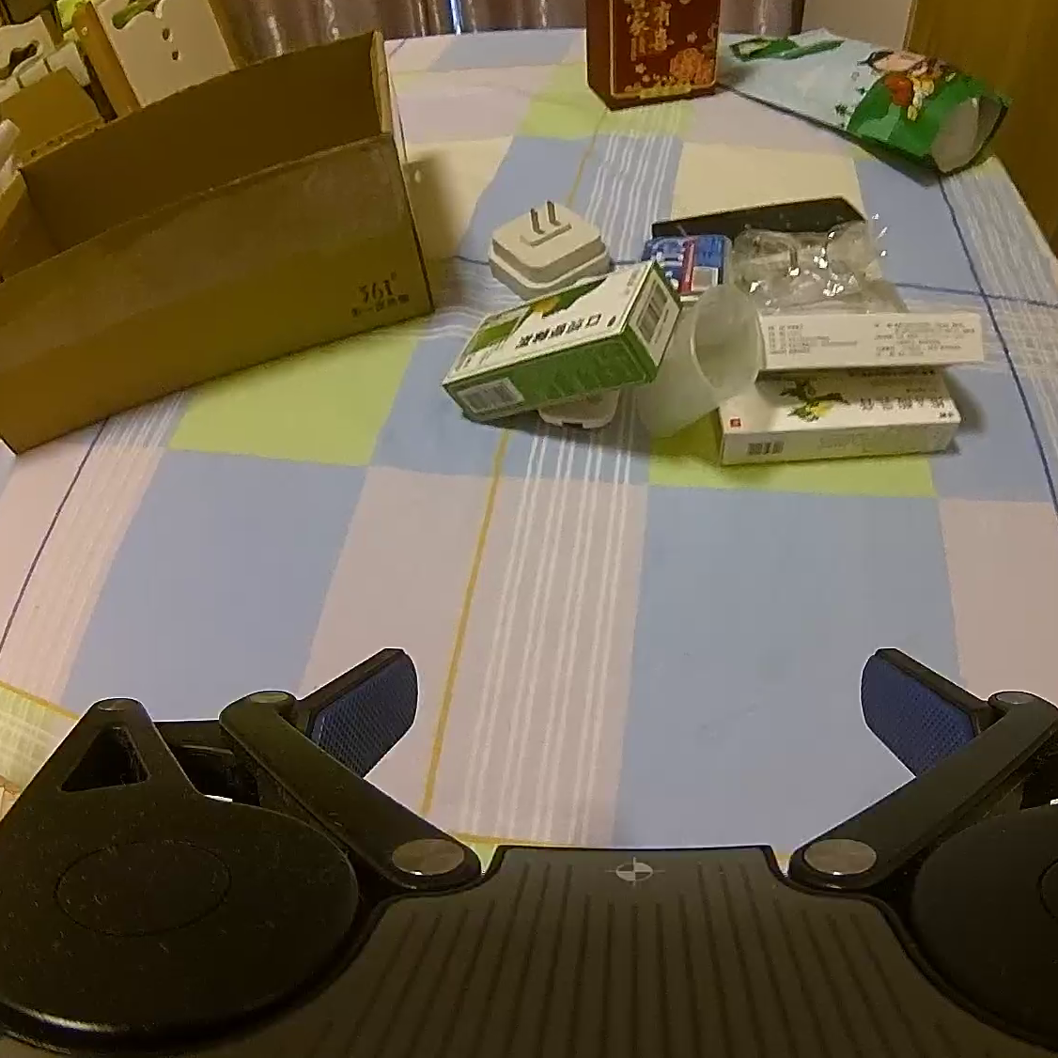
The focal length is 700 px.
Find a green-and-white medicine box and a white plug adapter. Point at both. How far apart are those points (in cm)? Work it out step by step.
Green-and-white medicine box: pixel (568, 349), depth ≈ 30.8 cm
White plug adapter: pixel (546, 250), depth ≈ 41.6 cm
Difference across the image ≈ 8.9 cm
Depth difference = 41.6 - 30.8 = 10.8 cm
Straight-line distance = √(difference across the image² + depth difference²) = √(8.9² + 10.8²) = 14.0 cm
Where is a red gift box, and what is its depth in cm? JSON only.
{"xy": [655, 28], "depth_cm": 51.7}
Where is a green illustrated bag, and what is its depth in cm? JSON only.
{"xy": [889, 94], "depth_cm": 50.5}
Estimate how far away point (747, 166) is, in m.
0.520
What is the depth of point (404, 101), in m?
0.604
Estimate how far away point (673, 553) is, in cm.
32.6
